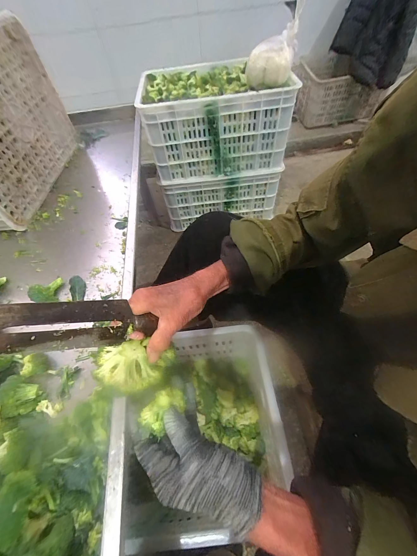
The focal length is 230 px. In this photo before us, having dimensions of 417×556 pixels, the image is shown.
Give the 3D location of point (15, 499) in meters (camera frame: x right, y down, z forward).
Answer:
(-0.217, 0.248, 0.260)

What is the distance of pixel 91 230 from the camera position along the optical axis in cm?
61.3

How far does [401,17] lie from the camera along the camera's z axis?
3.634 ft

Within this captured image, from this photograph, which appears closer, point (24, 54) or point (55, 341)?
point (55, 341)

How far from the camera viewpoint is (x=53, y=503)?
0.958 feet

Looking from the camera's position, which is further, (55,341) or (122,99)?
(122,99)

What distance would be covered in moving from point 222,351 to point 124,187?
0.569 metres

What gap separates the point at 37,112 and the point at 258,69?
0.651 m

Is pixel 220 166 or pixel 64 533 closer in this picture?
pixel 64 533

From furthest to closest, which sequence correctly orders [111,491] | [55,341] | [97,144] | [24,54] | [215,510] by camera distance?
[97,144] → [24,54] → [111,491] → [55,341] → [215,510]

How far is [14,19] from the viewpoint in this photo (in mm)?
542

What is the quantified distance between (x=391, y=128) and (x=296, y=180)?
1308mm

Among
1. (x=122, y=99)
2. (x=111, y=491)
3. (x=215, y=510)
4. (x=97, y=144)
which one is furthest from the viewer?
(x=122, y=99)

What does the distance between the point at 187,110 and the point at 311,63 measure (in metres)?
1.249

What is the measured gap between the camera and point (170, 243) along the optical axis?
109.8cm

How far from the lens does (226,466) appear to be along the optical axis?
0.754ft

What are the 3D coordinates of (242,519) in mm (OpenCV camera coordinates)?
(31, 215, 207)

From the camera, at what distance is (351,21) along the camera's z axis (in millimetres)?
1120

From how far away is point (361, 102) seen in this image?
1393 millimetres

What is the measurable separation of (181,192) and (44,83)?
50.7 cm

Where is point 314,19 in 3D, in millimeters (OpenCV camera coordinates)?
(559, -1359, 1221)

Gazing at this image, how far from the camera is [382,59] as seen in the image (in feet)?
4.053

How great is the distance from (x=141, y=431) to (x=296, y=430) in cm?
56.7
